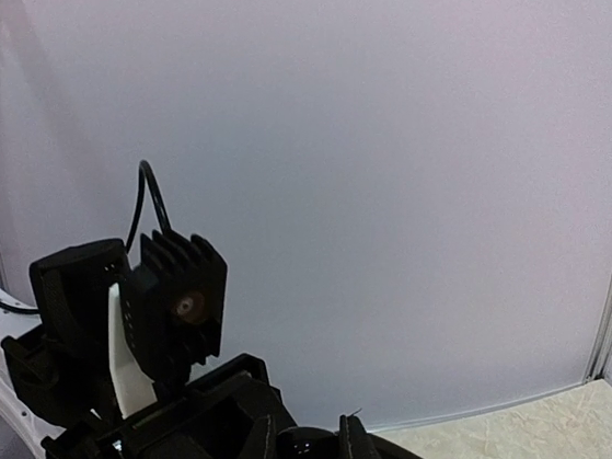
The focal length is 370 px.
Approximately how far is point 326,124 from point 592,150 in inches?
16.16

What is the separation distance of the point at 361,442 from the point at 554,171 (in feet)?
1.715

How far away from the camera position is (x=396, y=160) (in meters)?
0.436

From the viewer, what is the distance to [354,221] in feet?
1.482

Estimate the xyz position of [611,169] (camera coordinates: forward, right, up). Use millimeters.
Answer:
(451, 485, 100)

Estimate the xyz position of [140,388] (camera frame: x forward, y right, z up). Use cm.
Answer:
(14.4, -7.3, -7.0)

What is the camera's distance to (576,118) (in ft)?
1.413

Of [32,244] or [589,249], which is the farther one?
[589,249]

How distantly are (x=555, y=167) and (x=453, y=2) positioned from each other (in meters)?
0.265

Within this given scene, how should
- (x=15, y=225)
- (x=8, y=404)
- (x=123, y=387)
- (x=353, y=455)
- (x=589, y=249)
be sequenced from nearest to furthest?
(x=353, y=455)
(x=123, y=387)
(x=8, y=404)
(x=15, y=225)
(x=589, y=249)

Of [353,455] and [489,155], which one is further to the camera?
[489,155]

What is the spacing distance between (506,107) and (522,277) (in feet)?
0.798

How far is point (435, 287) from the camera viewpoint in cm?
47.8

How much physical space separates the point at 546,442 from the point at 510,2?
60.3 cm

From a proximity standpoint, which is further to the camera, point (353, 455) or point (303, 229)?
point (303, 229)

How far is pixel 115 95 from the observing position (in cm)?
39.9

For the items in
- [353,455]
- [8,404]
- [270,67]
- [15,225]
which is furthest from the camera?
[15,225]

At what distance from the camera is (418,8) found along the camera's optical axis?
1.283 ft

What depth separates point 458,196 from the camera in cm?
45.0

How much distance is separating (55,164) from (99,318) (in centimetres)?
34.2

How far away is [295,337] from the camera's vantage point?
48.4 cm

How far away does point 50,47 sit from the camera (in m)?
0.375

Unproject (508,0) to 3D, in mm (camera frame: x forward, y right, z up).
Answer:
(388, 273, 310)
